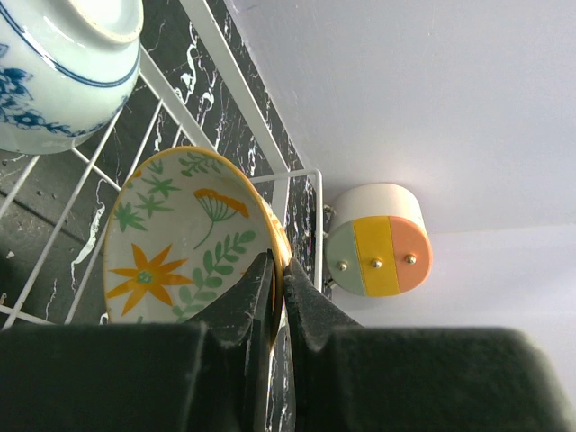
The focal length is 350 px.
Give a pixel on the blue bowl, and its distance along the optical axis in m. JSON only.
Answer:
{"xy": [54, 81], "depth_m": 0.136}

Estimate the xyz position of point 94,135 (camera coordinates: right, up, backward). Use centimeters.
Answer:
(-13.5, 6.0, -25.4)

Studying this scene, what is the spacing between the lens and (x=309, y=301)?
93 mm

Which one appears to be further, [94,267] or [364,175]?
[364,175]

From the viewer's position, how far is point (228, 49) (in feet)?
0.733

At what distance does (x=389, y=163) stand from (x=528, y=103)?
279mm

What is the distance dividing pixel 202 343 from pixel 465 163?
861 millimetres

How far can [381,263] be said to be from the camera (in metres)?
0.798

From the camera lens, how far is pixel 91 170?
24.7 centimetres

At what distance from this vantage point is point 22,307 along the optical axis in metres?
0.193

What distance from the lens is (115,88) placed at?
16.2cm

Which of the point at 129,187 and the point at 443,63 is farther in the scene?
the point at 443,63

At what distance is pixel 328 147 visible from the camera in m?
0.772

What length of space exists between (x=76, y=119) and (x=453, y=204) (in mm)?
924

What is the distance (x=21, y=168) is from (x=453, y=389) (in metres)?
0.241

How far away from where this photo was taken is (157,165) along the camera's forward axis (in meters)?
0.175

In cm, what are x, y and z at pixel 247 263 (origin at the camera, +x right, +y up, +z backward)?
(-1.7, -2.3, -17.8)

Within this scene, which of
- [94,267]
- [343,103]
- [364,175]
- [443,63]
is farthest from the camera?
[364,175]

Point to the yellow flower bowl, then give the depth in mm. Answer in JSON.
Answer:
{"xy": [181, 244], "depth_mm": 192}
